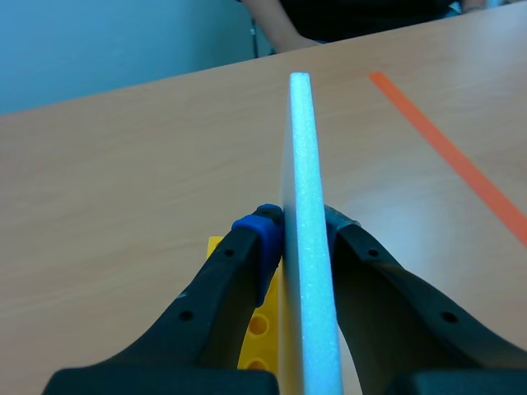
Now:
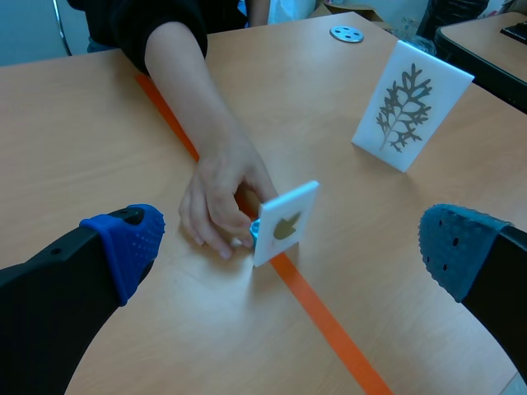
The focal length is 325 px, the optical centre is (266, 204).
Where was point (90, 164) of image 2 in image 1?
[332, 201]
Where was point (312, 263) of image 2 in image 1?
out of view
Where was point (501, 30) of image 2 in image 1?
out of view
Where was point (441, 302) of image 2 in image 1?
out of view
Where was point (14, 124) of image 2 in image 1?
[237, 138]
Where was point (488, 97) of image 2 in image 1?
out of view
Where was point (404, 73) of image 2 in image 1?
out of view
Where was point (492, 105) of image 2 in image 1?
out of view
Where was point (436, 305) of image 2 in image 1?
out of view
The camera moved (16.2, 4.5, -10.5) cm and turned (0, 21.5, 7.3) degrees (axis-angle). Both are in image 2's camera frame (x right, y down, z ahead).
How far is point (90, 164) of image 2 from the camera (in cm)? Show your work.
In image 1: (332, 201)
Lens distortion: small
With the camera's turn undone = (332, 201) rotated by (0, -21.5, -7.3) degrees = (208, 201)
Disparity in x = 208 - 90 = 118 px
Pixels from centre = 208 - 266 = -58 px
Depth = (focal length × move right - pixels from centre × move ahead) / disparity = (325 × 16.2 - (-58) × (-10.5)) / 118 = (5265 - 609) / 118 = 4656 / 118 = 39.5 cm
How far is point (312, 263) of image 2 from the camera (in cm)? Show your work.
In image 1: out of view, so can't triangulate
Estimated depth ≈ 34.7 cm
